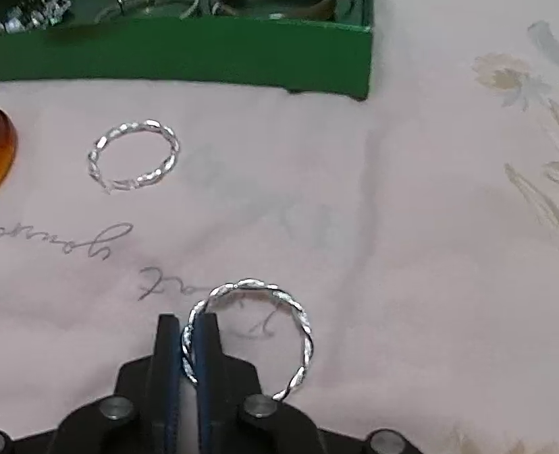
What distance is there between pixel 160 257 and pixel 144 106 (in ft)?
0.272

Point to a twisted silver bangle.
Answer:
(251,338)

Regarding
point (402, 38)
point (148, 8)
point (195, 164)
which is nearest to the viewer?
point (195, 164)

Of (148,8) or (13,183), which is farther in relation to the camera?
(148,8)

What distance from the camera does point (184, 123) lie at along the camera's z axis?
170 mm

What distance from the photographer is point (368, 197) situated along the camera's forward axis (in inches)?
5.67

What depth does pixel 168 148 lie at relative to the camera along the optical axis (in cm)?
16.2

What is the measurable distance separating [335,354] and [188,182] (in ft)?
0.268

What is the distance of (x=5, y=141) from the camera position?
0.516 ft

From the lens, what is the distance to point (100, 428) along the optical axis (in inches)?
2.59

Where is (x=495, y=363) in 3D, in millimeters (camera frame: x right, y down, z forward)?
(66, 40, 107)

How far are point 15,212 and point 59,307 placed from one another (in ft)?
0.174

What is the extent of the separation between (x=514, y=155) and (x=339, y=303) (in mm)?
101

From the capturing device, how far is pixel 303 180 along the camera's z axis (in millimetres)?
150

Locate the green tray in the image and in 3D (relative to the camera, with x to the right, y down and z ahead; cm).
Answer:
(153, 62), at (-5.8, -8.0, 18.2)

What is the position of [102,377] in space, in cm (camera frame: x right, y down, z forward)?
(-5.0, 4.5, 10.8)

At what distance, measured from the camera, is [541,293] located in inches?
4.66

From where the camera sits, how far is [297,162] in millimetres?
155

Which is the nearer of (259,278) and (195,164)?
(259,278)
